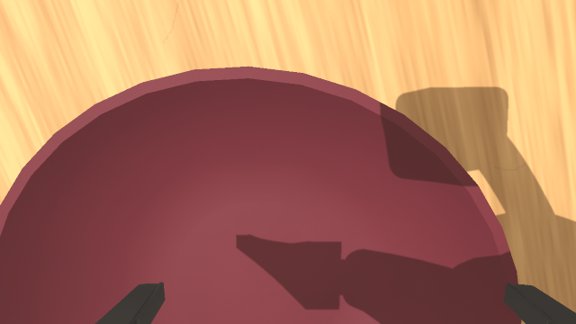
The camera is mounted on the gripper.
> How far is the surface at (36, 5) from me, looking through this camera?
The camera is 12 centimeters from the surface at (36, 5).
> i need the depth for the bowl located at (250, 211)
Estimated at 13 centimeters.
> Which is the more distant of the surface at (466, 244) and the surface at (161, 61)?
My answer is the surface at (161, 61).
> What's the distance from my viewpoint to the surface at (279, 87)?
Estimated at 9 centimeters.
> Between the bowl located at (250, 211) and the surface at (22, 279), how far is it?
Around 8 centimeters, point to point.
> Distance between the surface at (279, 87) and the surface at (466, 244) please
Roughly 7 centimeters in a straight line.
